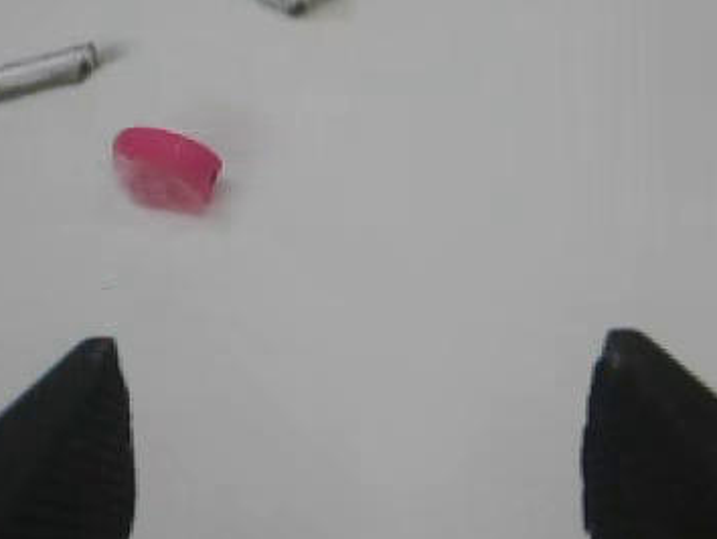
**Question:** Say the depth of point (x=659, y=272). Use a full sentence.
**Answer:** By my estimate, point (x=659, y=272) is 383 millimetres from the camera.

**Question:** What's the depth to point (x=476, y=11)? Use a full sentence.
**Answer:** The depth of point (x=476, y=11) is 435 millimetres.

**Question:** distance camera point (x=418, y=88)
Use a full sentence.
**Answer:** The estimated depth of point (x=418, y=88) from the camera is 419 millimetres.

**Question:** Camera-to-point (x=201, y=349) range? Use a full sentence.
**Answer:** From the viewpoint of this photo, point (x=201, y=349) is 375 millimetres away.

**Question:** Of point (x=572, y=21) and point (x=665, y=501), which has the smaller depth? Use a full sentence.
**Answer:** In this photo, of point (x=572, y=21) and point (x=665, y=501), the one closer to the camera is point (x=665, y=501).

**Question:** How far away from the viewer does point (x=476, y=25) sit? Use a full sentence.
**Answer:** Point (x=476, y=25) is at a depth of 432 millimetres.

